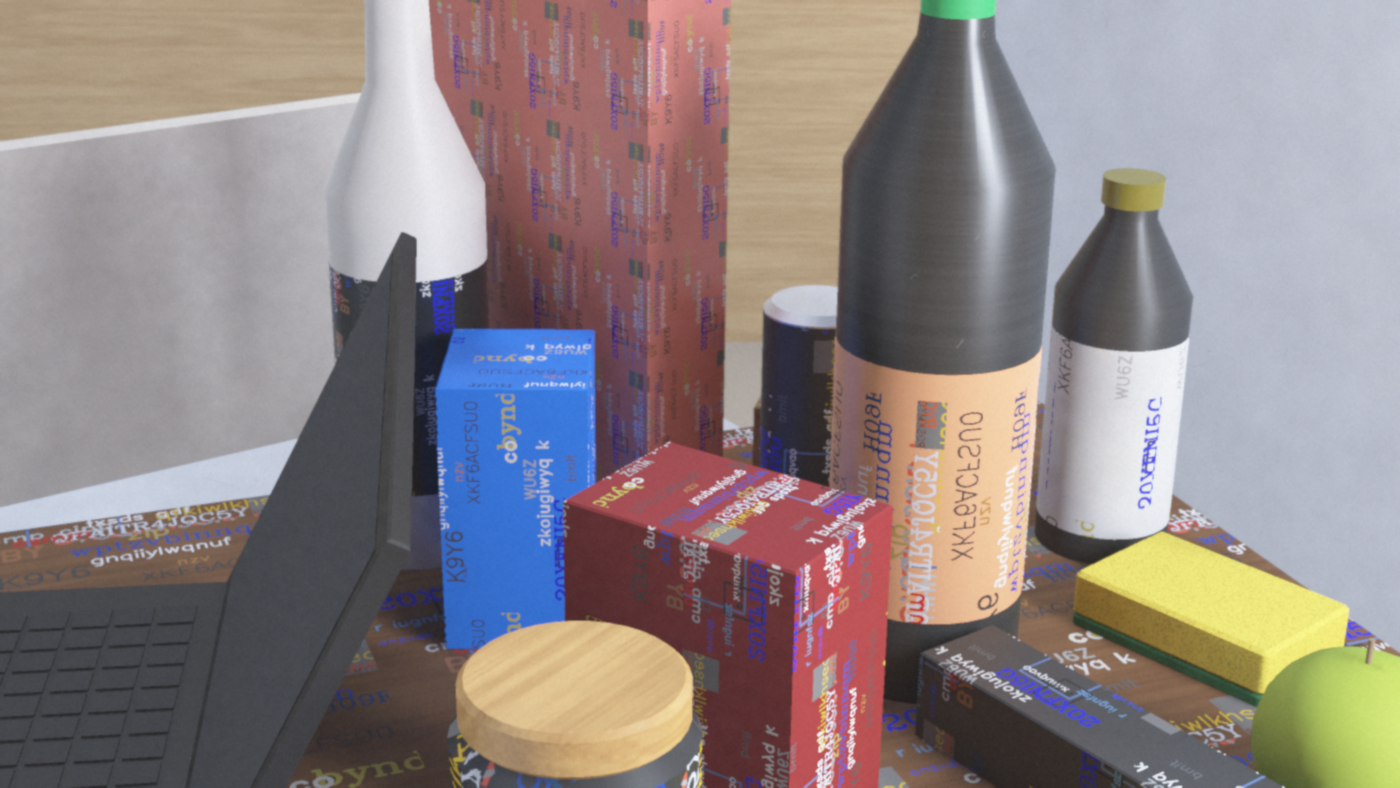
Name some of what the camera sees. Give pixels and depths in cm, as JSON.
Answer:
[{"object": "sponge", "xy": [1205, 614], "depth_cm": 89.2}, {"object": "bottle", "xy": [1114, 379], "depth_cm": 96.1}]

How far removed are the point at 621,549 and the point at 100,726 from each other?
0.902 feet

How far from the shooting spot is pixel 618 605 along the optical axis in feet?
2.268

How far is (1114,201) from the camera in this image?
3.121 feet

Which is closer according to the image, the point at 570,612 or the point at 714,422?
the point at 570,612

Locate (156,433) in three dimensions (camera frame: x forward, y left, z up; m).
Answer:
(1.236, 0.338, -0.025)

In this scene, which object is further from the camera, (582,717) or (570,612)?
(570,612)

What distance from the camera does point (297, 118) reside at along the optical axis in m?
1.224

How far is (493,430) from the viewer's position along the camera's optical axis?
87.1cm

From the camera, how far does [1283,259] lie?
119.5cm

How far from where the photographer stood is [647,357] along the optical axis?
943 mm

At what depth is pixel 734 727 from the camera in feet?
2.223

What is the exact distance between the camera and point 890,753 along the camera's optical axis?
83.4 cm

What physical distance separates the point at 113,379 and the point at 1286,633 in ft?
2.323

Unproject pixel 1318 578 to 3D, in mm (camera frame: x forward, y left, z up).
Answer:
(1223, -380, -113)

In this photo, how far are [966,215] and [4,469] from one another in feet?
2.185

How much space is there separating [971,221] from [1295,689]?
220mm
